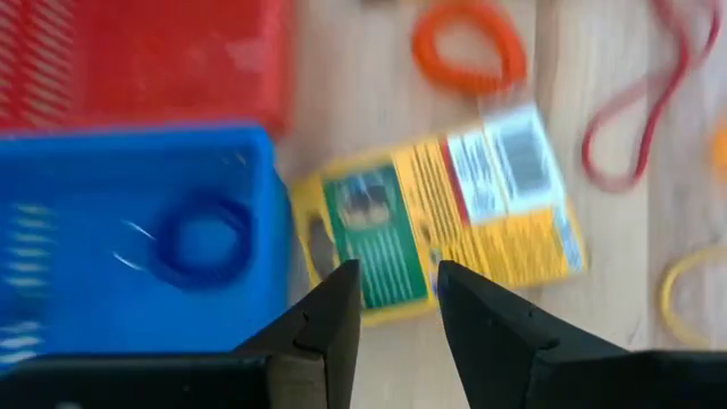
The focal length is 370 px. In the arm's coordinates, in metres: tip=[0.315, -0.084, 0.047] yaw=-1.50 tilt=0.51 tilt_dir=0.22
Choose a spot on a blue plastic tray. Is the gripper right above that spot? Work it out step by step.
Blue plastic tray: at (92, 183)
Going straight down, the gripper lands at: (400, 270)
Error right in the picture ≈ -0.144 m
Error up in the picture ≈ 0.041 m
Picture right, in the arm's axes = (cos(yaw), sin(yaw)) = (cos(-1.50), sin(-1.50)) = (0.071, -0.997)
Picture up, in the arm's axes = (-sin(yaw), cos(yaw)) = (0.997, 0.071)
Move = error right · picture right + error up · picture up = -0.144 · (0.071, -0.997) + 0.041 · (0.997, 0.071) = (0.031, 0.146) m
New position = tip + move = (0.315, -0.084) + (0.031, 0.146) = (0.346, 0.062) m
Distance to move = √(0.031² + 0.146²) = 0.149 m
Lined up (within 0.02 m)? 0.149 ≥ 0.02, so no
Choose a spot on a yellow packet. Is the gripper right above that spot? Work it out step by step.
Yellow packet: at (456, 198)
Going straight down, the gripper lands at: (400, 270)
Error right in the picture ≈ 0.023 m
Error up in the picture ≈ 0.029 m
Picture right, in the arm's axes = (cos(yaw), sin(yaw)) = (cos(-1.50), sin(-1.50)) = (0.071, -0.997)
Picture up, in the arm's axes = (-sin(yaw), cos(yaw)) = (0.997, 0.071)
Move = error right · picture right + error up · picture up = 0.023 · (0.071, -0.997) + 0.029 · (0.997, 0.071) = (0.031, -0.021) m
New position = tip + move = (0.315, -0.084) + (0.031, -0.021) = (0.346, -0.105) m
Distance to move = √(0.031² + (-0.021)²) = 0.037 m
Lined up (within 0.02 m)? 0.037 ≥ 0.02, so no
